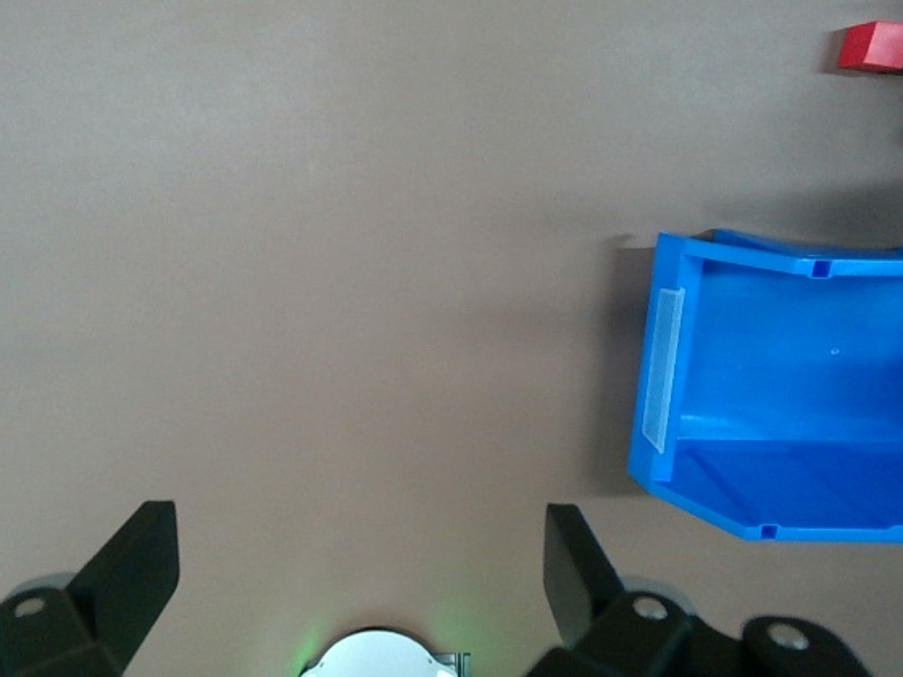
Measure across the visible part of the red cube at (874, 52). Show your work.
Actual size ≈ 4.4 cm
Edge pixels: (873, 73), (876, 21)
Size in the image = √((876 − 873)² + (73 − 21)²) = 52 px
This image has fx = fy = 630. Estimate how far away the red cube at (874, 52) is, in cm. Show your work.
Distance from the camera = focal length × actual size / size in the image = 630 × 4.4 / 52 = 53.3 cm
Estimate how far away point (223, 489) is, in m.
0.665
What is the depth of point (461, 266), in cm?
60.4
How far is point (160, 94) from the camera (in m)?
0.569
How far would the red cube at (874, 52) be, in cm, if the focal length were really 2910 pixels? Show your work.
Distance from the camera = focal length × actual size / size in the image = 2910 × 4.4 / 52 = 246.2 cm
